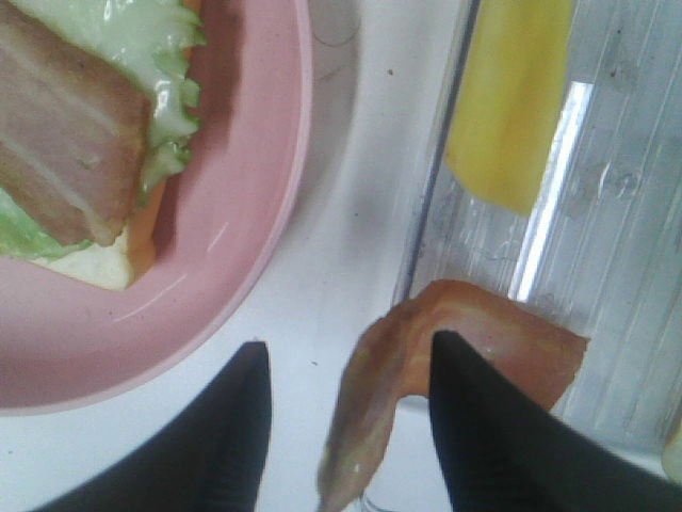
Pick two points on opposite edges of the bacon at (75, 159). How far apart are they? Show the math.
True span ≈ 5.1 cm
Endpoints: (75, 47), (75, 242)
Apparent span = 242 − 47 = 195 px
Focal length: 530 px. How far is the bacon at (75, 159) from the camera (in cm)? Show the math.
Depth = focal length × true span / apparent span = 530 × 5.1 / 195 = 13.9 cm
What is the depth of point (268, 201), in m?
0.156
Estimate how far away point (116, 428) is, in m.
0.199
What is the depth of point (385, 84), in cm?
16.3
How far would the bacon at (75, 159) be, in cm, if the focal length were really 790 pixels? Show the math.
Depth = focal length × true span / apparent span = 790 × 5.1 / 195 = 20.7 cm
